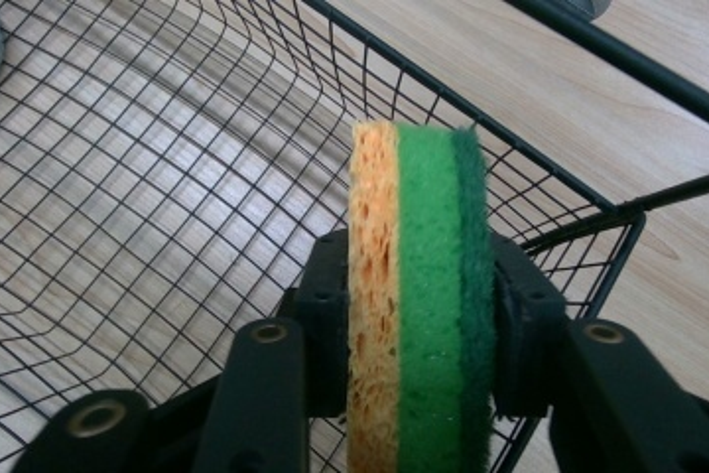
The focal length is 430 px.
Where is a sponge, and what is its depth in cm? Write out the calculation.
Pixel: (420, 334)
Opposite edges: (350, 297), (490, 298)
Size in the image = √((490 - 350)² + (298 - 297)²) = 140 px
Actual size ≈ 2.5 cm
Distance = focal length × actual size / size in the image = 430 × 2.5 / 140 = 7.7 cm
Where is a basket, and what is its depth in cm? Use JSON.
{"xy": [154, 138], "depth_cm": 18.8}
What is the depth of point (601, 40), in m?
0.070
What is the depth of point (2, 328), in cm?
16.3
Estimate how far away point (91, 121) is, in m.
0.187
